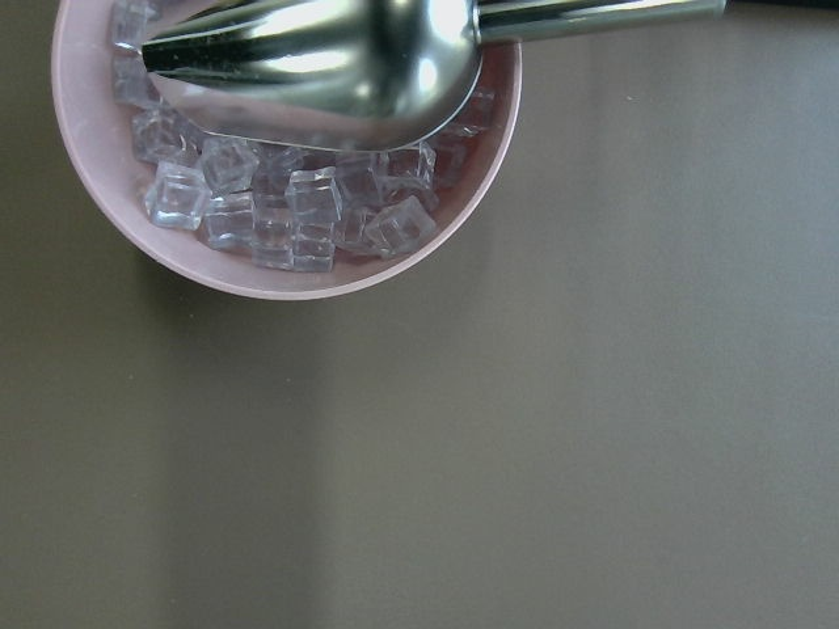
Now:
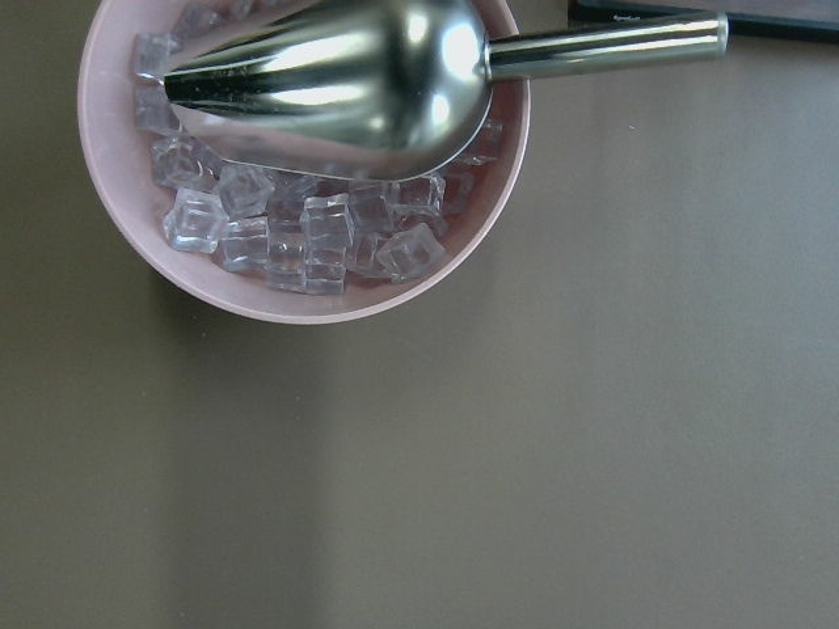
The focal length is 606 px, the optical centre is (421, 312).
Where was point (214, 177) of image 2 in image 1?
[197, 151]
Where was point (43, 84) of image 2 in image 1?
[23, 59]
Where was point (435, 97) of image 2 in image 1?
[422, 61]
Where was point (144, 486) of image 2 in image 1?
[134, 470]
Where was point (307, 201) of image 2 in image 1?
[293, 174]
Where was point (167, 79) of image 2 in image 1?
[145, 48]
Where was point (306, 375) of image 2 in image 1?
[296, 356]
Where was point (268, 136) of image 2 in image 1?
[250, 107]
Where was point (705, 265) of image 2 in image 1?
[706, 239]
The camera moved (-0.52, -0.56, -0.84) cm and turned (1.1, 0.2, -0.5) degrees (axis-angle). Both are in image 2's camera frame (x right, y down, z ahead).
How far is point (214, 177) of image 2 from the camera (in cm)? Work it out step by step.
Same point in image 1: (197, 151)
Lens distortion: small
Corrected for the turn = (197, 151) rotated by (-1.1, -0.2, 0.5) degrees = (197, 161)
Parallax in x = 197 - 214 = -17 px
Pixels from centre = 197 - 421 = -224 px
Depth = (focal length · move right - pixels from centre · move ahead) / parallax = (606 · (-0.52) - (-224) · (-0.84)) / (-17) = (-315.12 - 188.16) / (-17) = -503.28 / (-17) = 29.6 cm
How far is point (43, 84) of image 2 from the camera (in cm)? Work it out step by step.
Same point in image 1: (23, 59)
Lens distortion: small
Corrected for the turn = (23, 59) rotated by (-1.1, -0.2, 0.5) degrees = (25, 69)
Parallax in x = 25 - 43 = -18 px
Pixels from centre = 25 - 421 = -396 px
Depth = (focal length · move right - pixels from centre · move ahead) / parallax = (606 · (-0.52) - (-396) · (-0.84)) / (-18) = (-315.12 - 332.64) / (-18) = -647.76 / (-18) = 36.0 cm
